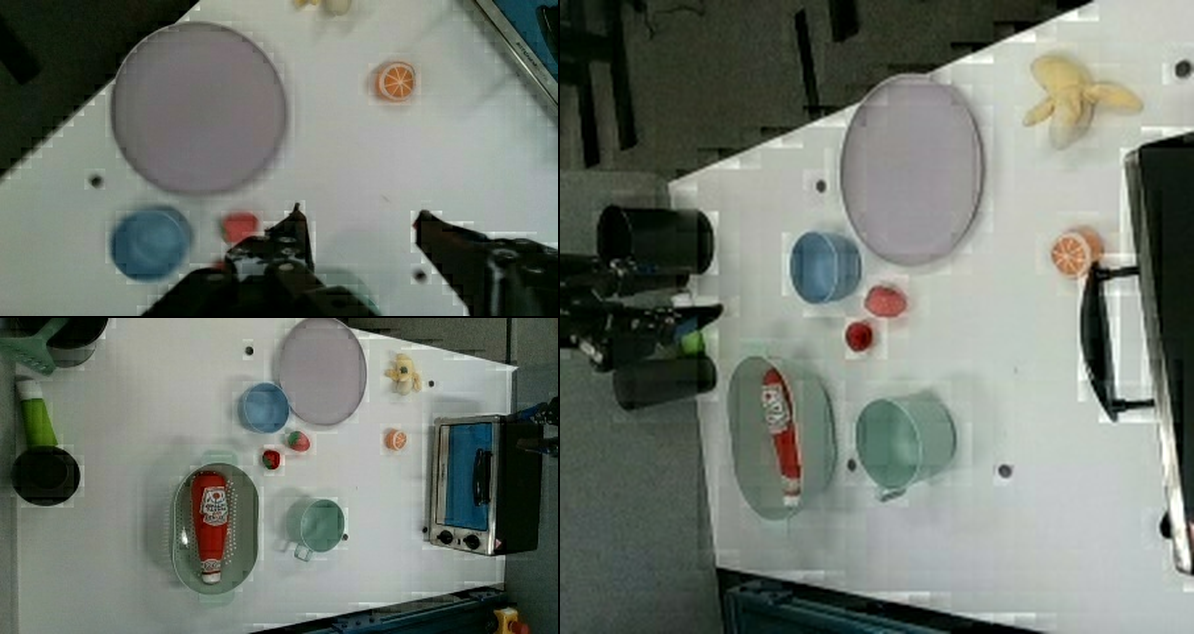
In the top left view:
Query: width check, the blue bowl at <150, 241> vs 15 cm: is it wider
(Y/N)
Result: N
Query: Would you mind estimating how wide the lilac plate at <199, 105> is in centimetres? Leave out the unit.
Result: 24.4
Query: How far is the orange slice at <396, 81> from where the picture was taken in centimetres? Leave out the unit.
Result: 59.4
